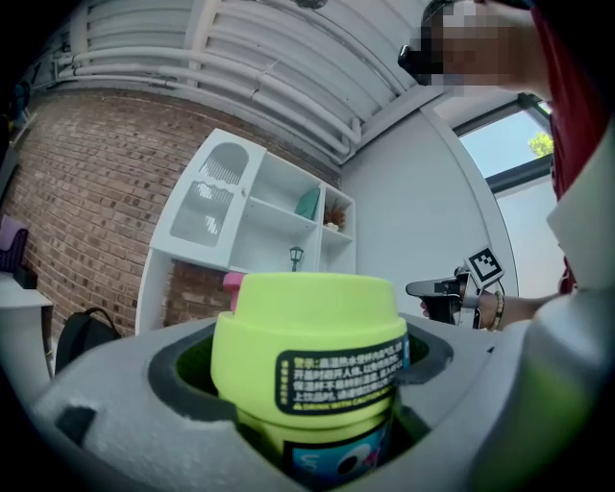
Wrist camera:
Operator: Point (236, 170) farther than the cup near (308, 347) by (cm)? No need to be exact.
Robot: 55 centimeters
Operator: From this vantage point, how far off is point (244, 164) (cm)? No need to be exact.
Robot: 63 centimeters
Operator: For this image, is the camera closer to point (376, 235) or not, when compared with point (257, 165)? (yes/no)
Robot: no
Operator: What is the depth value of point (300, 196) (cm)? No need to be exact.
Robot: 104 centimeters
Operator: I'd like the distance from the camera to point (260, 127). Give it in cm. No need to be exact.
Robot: 114 centimeters
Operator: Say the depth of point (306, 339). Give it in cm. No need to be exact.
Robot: 5 centimeters
